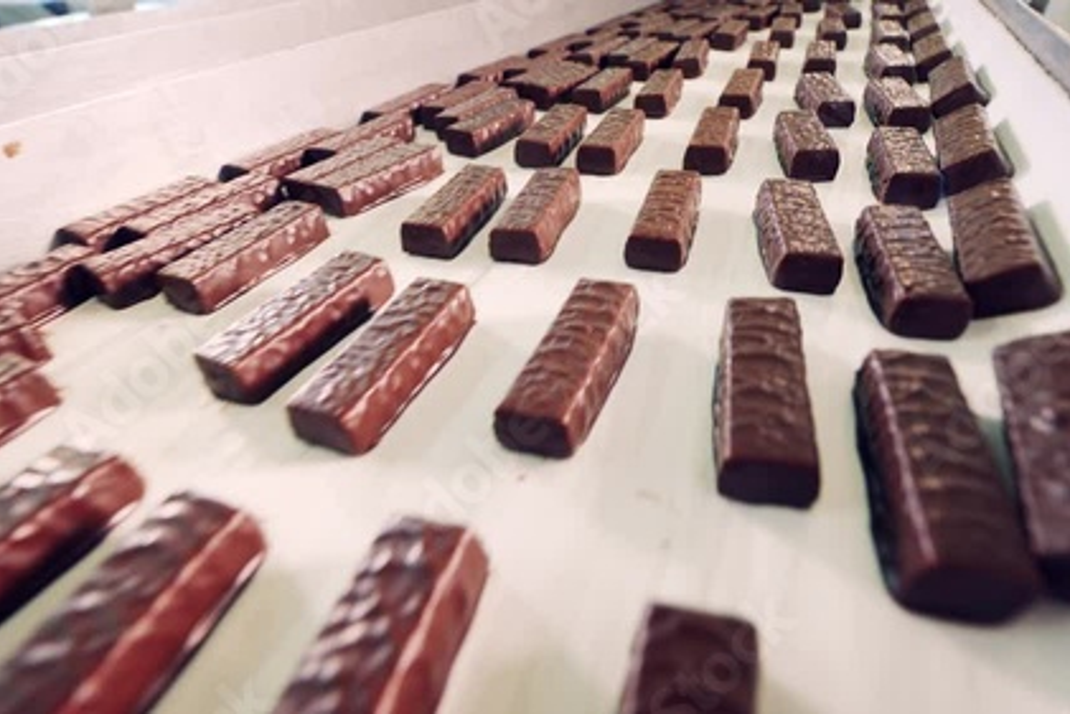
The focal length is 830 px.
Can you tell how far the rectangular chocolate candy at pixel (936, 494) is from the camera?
The depth is 120 mm.
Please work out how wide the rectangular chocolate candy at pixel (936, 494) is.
About 20 mm, judging by the image.
